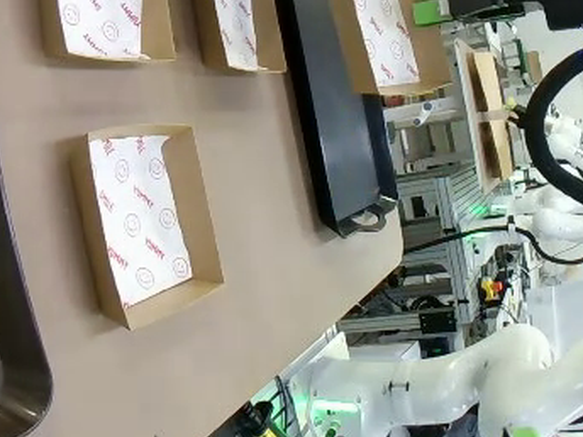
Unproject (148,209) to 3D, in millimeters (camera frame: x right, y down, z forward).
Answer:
(-120, -8, 505)

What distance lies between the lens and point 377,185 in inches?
39.26

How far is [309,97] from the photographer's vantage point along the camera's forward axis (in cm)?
76.5

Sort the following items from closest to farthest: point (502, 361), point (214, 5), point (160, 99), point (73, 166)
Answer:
point (73, 166)
point (160, 99)
point (214, 5)
point (502, 361)

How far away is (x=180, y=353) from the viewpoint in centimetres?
51.5

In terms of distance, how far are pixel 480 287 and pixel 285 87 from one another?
6.499 feet

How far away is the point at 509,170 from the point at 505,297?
0.619m

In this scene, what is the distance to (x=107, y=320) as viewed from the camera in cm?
44.4

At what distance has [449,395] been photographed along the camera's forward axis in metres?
0.911

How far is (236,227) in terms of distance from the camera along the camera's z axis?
2.038ft

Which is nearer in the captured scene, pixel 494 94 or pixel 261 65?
pixel 261 65

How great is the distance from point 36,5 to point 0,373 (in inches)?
10.21

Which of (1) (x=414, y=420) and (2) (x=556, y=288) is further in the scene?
(2) (x=556, y=288)

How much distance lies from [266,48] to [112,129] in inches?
12.11

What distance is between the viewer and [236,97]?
653 millimetres

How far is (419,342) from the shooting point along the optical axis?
2.496m

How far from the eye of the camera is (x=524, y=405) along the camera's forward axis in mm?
807

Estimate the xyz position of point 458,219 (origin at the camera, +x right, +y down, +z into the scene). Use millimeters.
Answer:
(677, 1, 2431)

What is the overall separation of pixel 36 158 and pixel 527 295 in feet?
8.950

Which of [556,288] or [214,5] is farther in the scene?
[556,288]

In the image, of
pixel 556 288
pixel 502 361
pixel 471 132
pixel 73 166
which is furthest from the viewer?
pixel 556 288

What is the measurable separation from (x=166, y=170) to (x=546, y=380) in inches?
24.16

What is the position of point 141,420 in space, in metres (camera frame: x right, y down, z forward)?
(-0.120, 0.157, 0.454)
